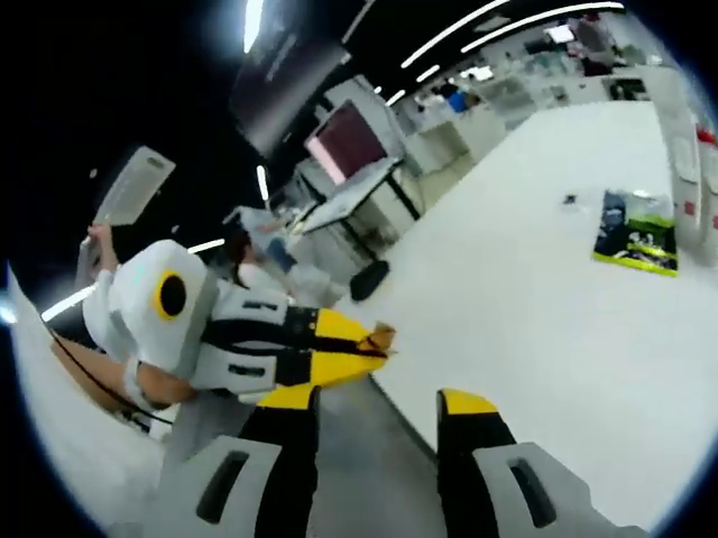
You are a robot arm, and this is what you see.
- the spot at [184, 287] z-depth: 0.104m.
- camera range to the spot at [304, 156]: 3.891m.
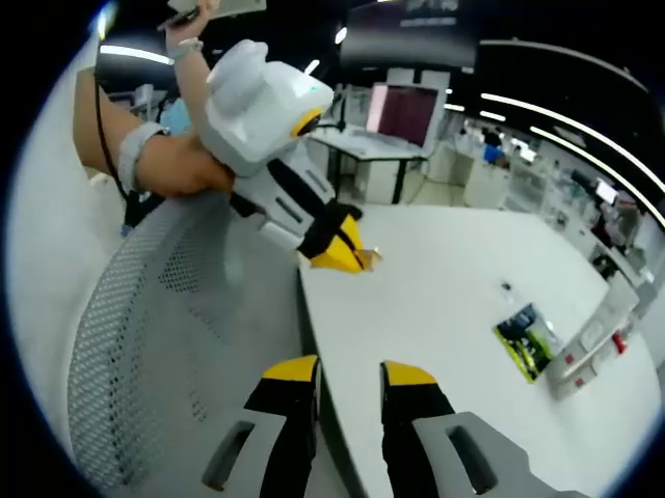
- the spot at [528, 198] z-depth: 1.372m.
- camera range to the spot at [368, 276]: 0.345m.
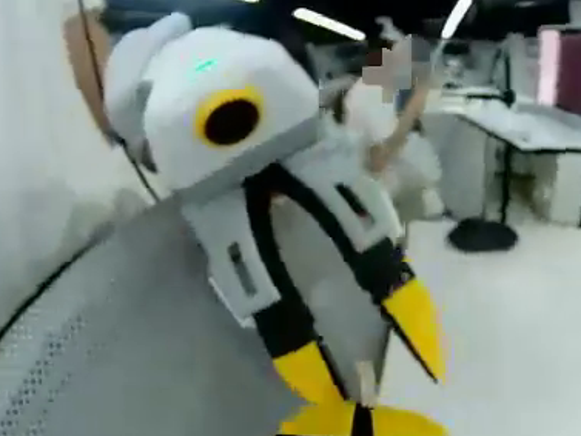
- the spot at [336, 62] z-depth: 4.447m.
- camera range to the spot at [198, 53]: 0.109m.
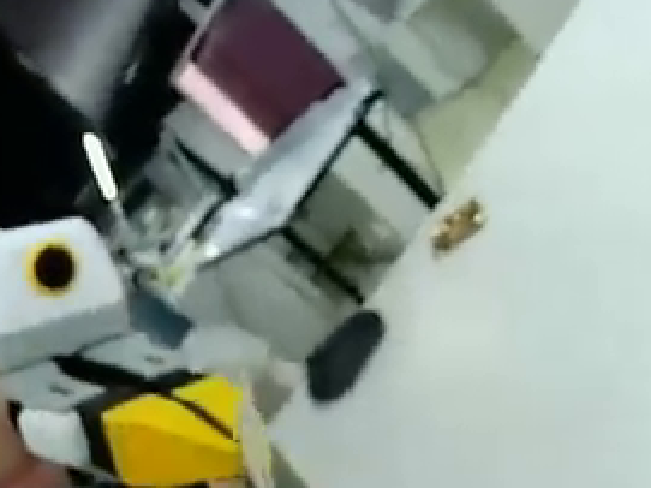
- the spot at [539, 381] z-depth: 0.272m.
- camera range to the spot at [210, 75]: 0.806m.
